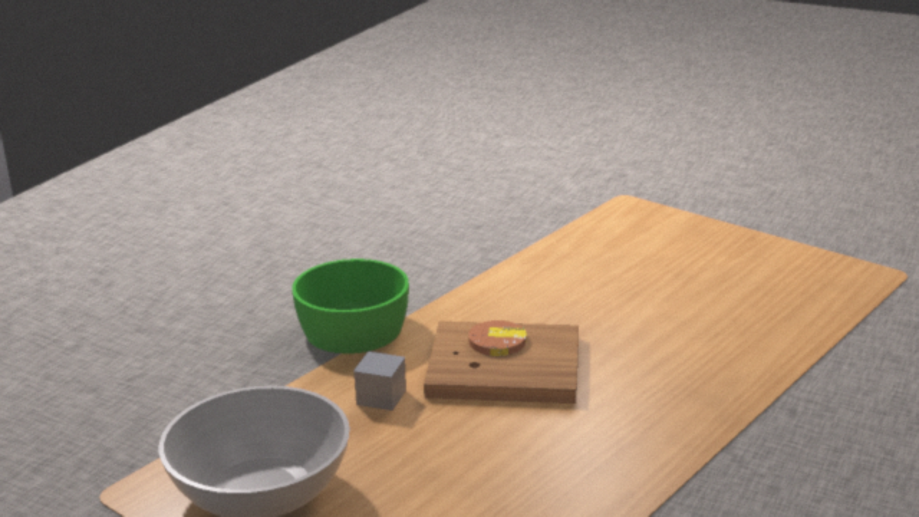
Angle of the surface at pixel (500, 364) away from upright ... 90°
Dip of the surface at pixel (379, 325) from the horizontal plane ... 81°
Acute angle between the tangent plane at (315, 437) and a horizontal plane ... 55°
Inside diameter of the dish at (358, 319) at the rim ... 0.087m
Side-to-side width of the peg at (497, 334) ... 0.044m
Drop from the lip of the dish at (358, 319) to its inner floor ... 0.036m
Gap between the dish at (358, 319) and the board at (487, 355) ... 0.027m
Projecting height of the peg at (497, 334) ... 0.006m
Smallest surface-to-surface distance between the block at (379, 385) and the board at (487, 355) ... 0.014m
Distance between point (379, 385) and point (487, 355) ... 0.094m
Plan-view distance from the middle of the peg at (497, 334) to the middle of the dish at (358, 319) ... 0.123m
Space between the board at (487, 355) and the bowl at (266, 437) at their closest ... 0.096m
